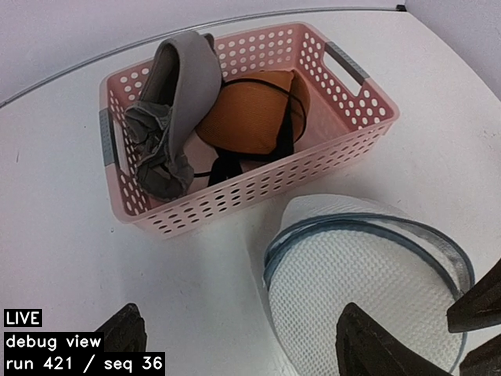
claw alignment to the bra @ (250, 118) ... right 8mm / up 31mm
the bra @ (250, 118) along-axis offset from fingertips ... 219mm
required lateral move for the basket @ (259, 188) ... right
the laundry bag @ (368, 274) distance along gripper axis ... 64mm
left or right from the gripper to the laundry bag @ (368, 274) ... right
